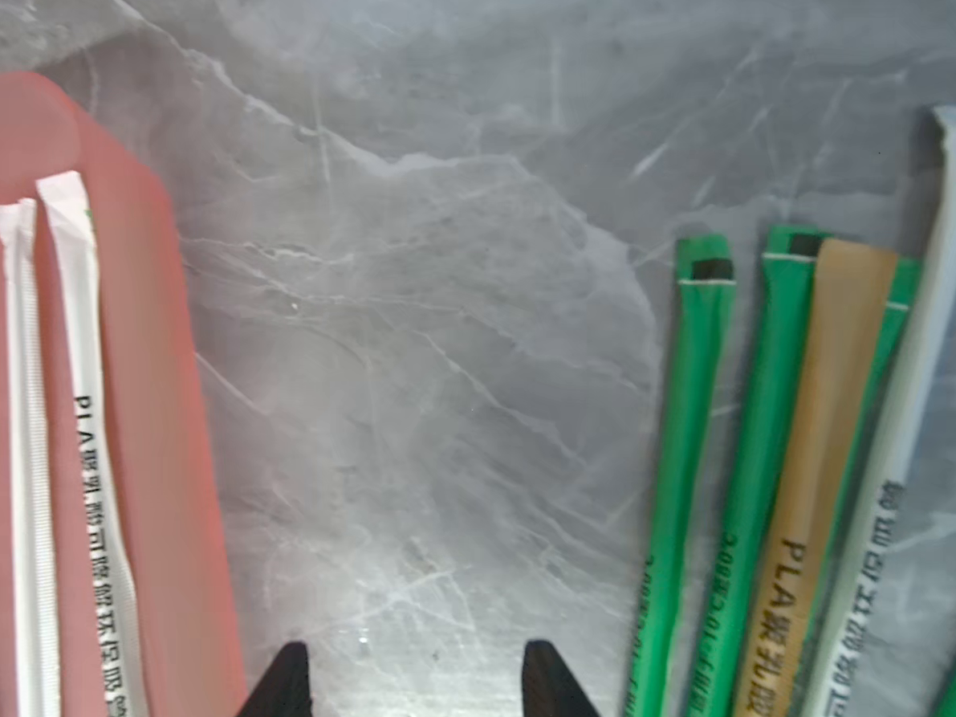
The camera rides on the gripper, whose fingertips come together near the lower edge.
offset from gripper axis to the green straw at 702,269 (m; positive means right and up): 0.07, 0.05
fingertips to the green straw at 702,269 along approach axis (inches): 3
